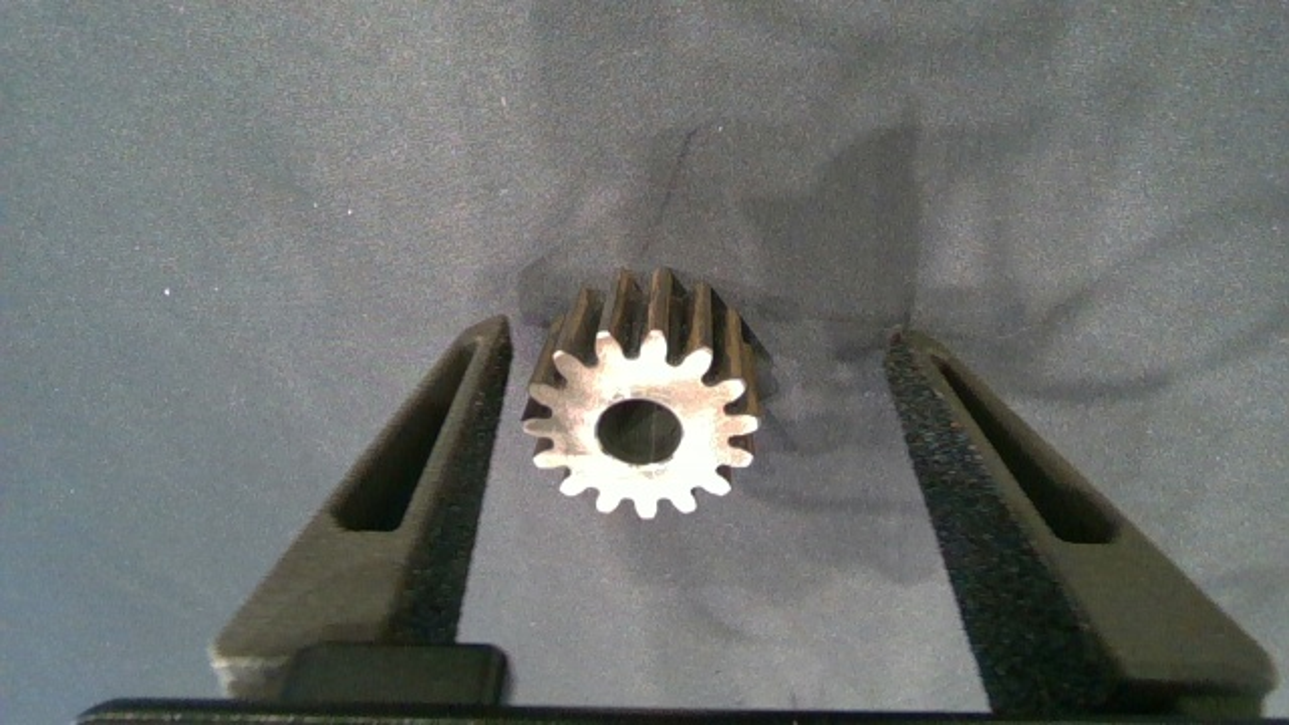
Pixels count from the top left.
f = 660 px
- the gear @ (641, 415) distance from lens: 5 inches
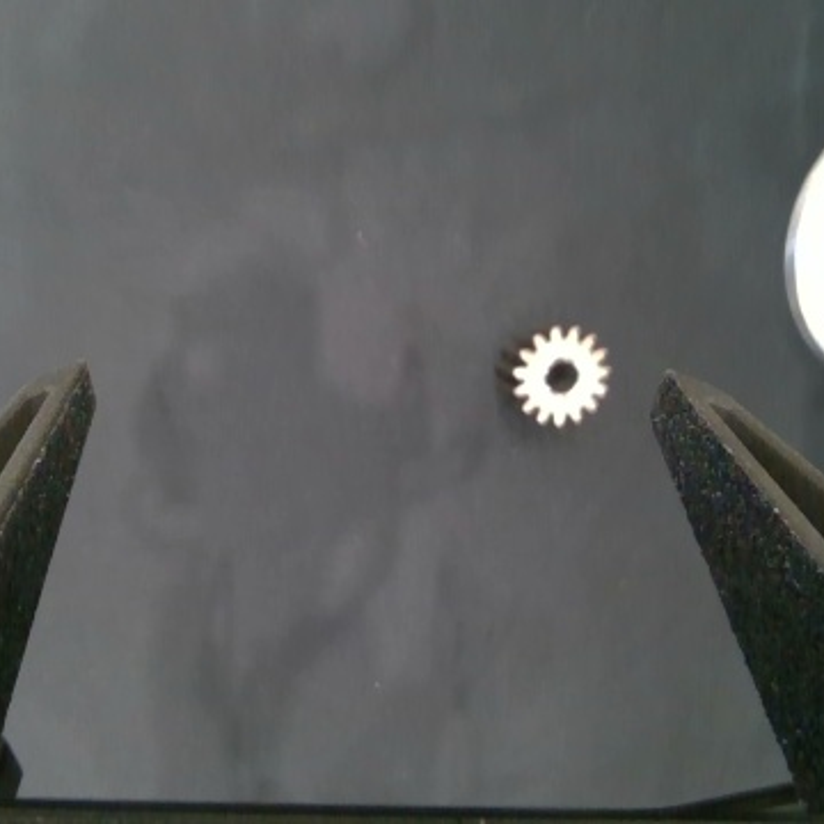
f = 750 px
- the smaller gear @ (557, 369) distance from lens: 13 inches
